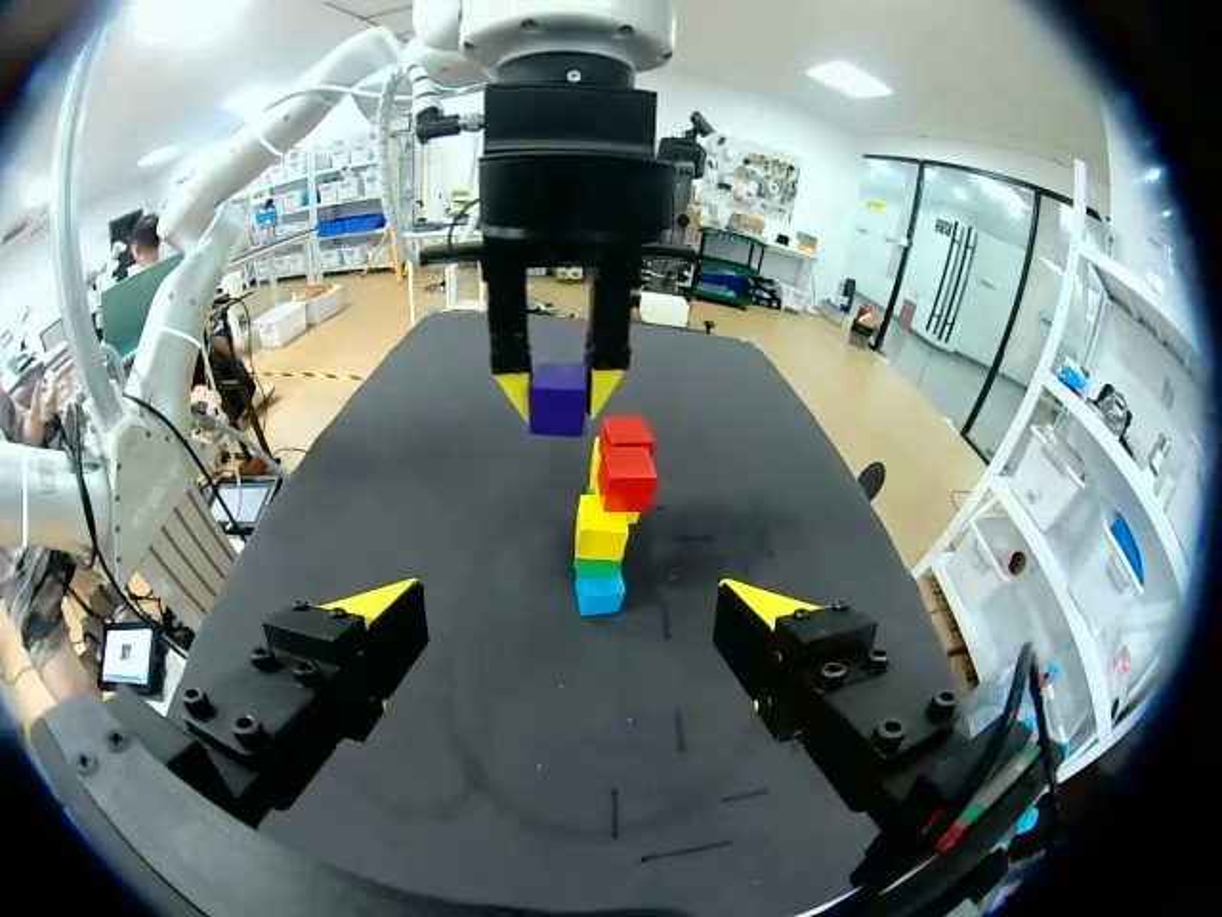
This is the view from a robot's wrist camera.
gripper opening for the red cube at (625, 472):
3.3 cm.
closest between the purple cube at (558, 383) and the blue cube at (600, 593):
The purple cube.
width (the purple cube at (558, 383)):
3.0 cm.
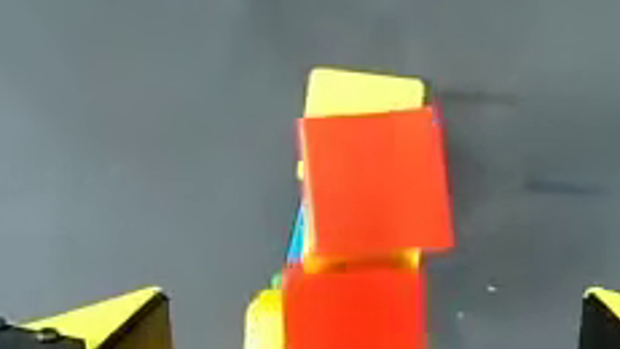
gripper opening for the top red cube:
2.9 cm.
